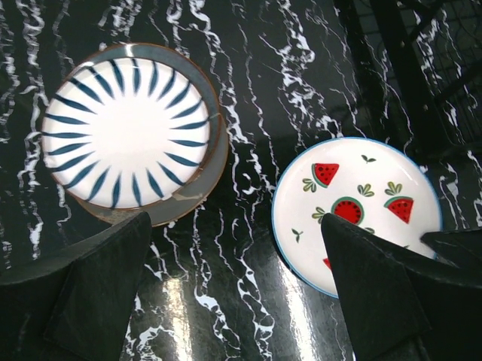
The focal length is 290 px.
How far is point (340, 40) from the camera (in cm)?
45.8
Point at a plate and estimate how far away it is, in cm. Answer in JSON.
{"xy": [358, 180], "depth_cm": 38.5}
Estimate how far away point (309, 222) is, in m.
0.38
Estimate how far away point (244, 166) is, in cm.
40.7
